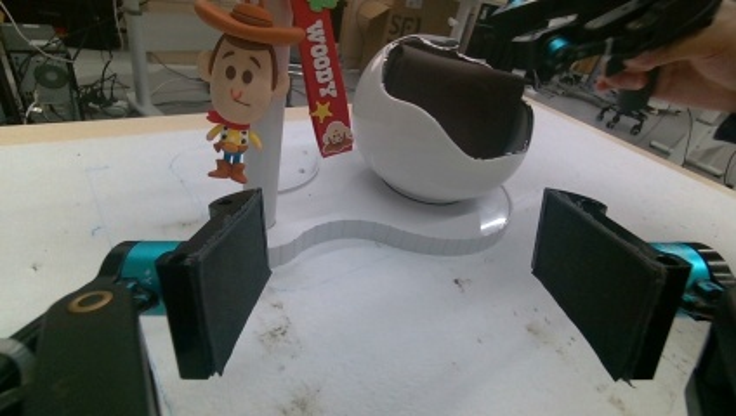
**For this image, determine the depth of the spot at (625, 273). In cm, please.**
7.2 cm

**Farther one, the spot at (136, 229) or the spot at (702, 156)?**
the spot at (702, 156)

**Of the spot at (26, 290) and the spot at (252, 66), which is a longer way from the camera?**
the spot at (26, 290)

**From the camera's point of view, is the spot at (18, 210) more than 9.5 cm away? Yes or no?**
yes

